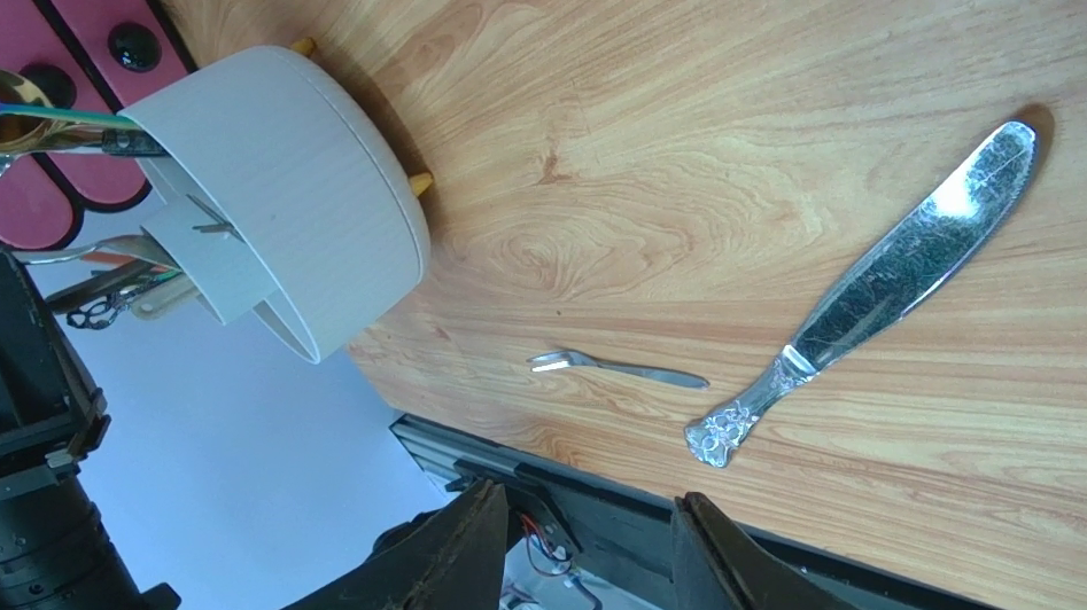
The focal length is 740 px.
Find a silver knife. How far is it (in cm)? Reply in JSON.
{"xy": [932, 242], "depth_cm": 18.5}
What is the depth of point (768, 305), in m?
0.254
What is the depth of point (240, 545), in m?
0.874
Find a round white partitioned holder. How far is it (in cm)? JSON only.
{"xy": [279, 162], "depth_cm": 32.3}
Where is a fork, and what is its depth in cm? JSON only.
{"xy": [554, 360], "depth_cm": 40.7}
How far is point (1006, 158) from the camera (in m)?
0.157
